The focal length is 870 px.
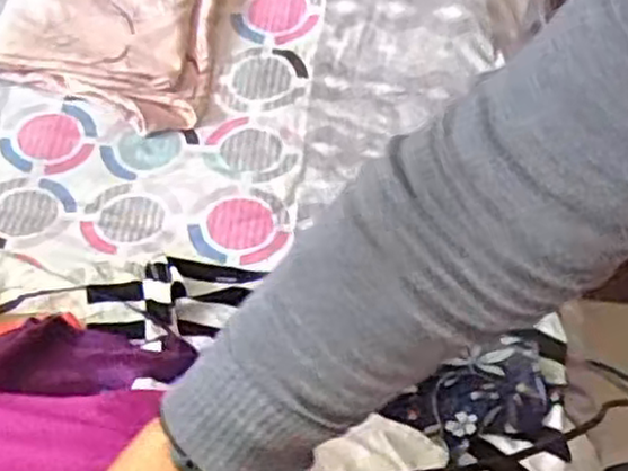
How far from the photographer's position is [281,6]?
3.293 feet

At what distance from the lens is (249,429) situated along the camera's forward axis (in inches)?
15.40

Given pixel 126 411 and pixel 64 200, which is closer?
pixel 126 411

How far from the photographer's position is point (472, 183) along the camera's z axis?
1.090 ft

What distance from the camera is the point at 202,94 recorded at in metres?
0.949

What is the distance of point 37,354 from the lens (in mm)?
723

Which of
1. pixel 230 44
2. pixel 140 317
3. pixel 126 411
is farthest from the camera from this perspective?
pixel 230 44

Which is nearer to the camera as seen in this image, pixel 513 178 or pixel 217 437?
pixel 513 178

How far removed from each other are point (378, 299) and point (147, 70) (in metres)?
0.648

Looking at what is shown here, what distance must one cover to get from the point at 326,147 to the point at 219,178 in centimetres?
12.5

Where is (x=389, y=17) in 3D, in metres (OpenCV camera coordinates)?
(0.083, -0.244, 0.985)

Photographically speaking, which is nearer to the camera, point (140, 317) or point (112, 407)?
point (112, 407)

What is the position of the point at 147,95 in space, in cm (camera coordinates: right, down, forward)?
(-18.2, -15.3, 93.5)

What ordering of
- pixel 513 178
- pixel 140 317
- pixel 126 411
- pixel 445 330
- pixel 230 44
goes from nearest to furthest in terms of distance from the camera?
pixel 513 178
pixel 445 330
pixel 126 411
pixel 140 317
pixel 230 44

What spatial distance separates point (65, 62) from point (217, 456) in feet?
2.151

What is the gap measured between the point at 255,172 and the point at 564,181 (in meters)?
0.616

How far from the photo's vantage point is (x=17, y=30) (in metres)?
0.951

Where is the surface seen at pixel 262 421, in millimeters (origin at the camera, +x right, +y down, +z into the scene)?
(-24, 84, 391)

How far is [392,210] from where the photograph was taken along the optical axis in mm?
358

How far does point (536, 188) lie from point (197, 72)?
0.698 meters

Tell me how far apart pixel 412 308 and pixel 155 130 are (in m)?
0.621

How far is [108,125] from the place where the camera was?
3.024 feet

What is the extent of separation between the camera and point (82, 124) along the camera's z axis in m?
0.920
